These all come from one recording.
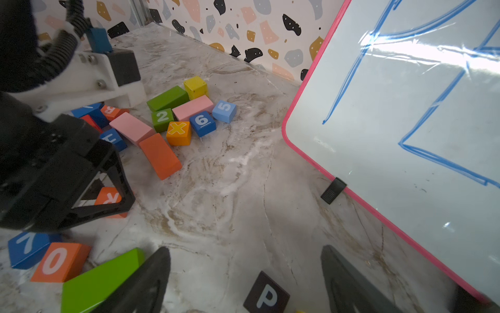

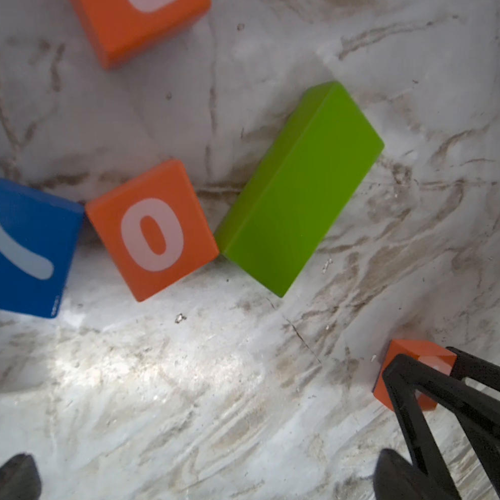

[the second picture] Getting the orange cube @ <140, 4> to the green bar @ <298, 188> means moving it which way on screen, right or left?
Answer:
Right
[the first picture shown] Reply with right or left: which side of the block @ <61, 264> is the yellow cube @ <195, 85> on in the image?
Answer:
Right
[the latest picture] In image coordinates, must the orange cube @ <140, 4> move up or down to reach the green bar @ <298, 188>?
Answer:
Down
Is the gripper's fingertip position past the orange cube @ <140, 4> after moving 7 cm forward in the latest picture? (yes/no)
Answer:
Yes
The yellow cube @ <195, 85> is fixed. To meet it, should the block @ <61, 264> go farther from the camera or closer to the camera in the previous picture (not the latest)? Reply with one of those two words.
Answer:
Farther
